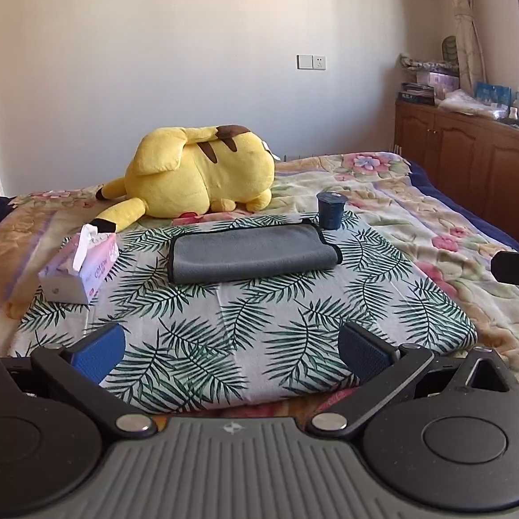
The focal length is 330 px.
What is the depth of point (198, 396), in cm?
32.4
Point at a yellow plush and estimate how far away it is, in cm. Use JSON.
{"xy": [200, 175], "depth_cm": 77.9}
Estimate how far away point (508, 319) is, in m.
0.401
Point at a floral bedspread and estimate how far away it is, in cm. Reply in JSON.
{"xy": [431, 224], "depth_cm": 71.9}
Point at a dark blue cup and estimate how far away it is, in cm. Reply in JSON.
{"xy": [330, 209], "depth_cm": 64.9}
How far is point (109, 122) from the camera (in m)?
1.583
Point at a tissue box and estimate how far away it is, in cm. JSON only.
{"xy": [86, 267], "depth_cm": 47.1}
